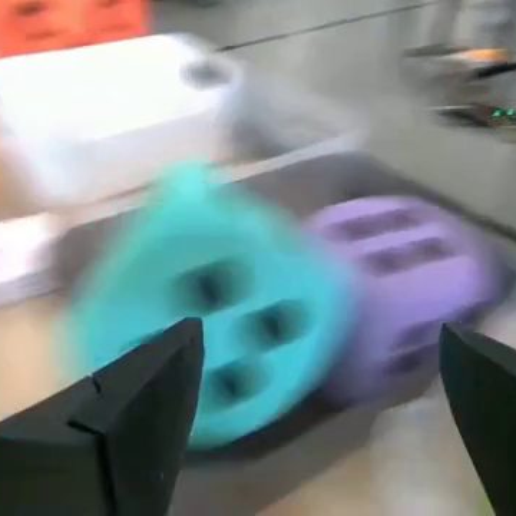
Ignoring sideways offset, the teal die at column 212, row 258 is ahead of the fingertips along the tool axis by 3.8 centimeters.
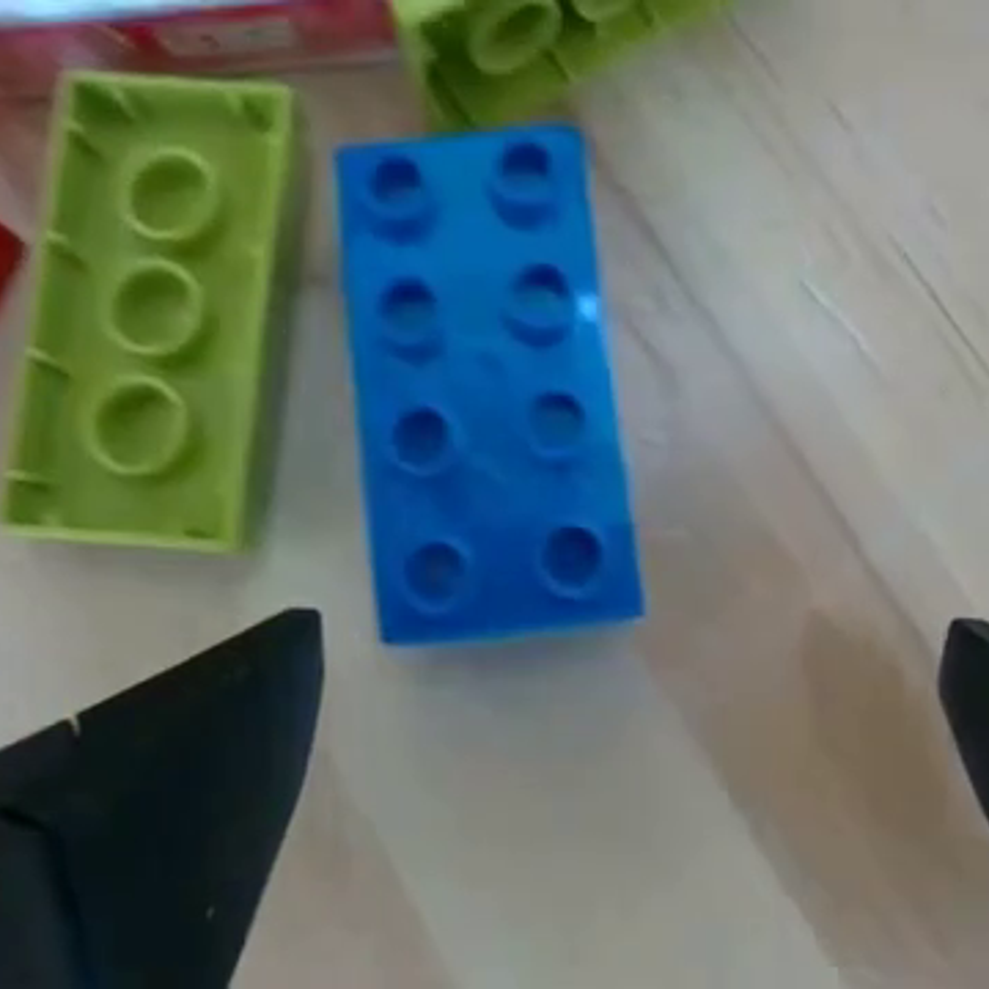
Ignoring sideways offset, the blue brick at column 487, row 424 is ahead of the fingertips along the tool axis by 0.8 centimeters.
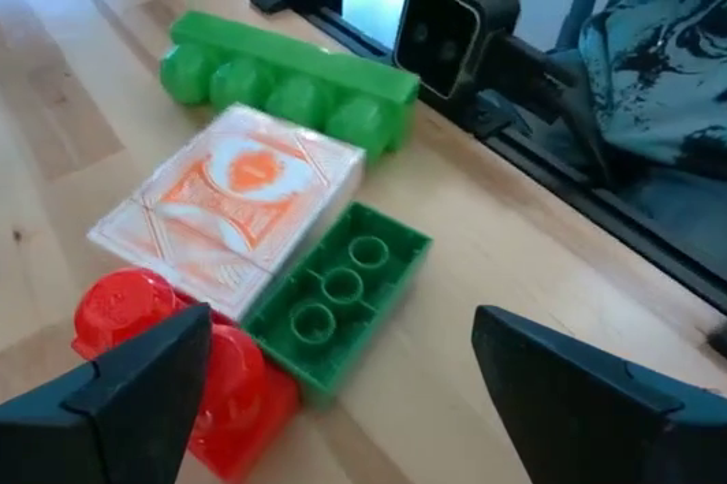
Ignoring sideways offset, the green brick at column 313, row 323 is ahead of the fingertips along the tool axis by 1.6 centimeters.
